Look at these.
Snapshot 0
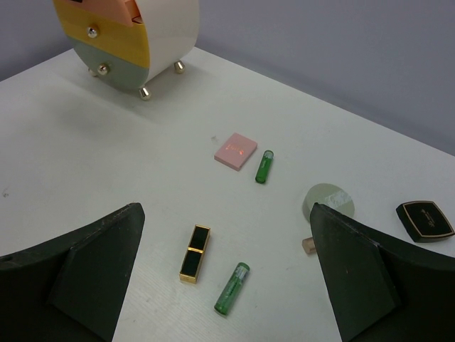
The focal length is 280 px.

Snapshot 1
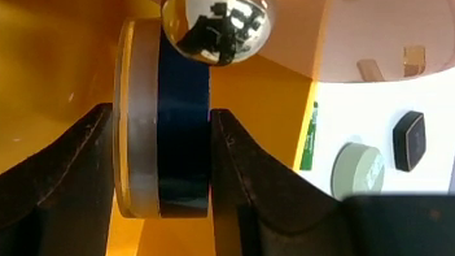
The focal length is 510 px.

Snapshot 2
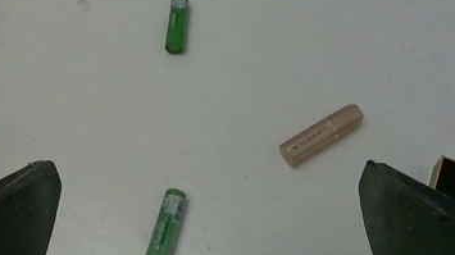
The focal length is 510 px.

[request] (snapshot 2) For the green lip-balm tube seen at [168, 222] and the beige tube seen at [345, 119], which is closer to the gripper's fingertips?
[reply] the green lip-balm tube
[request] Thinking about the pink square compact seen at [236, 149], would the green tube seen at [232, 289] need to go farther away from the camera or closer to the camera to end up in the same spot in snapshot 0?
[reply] farther
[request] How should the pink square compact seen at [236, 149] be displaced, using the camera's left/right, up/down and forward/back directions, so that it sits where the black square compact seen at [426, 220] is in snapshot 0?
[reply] right by 29.7 cm, then down by 11.6 cm, then back by 7.9 cm
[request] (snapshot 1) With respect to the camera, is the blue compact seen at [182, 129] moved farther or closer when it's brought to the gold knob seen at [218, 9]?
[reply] closer
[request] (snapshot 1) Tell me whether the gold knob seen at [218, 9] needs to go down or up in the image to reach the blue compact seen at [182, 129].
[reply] down
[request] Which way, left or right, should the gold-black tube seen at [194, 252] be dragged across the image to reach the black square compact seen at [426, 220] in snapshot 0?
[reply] right
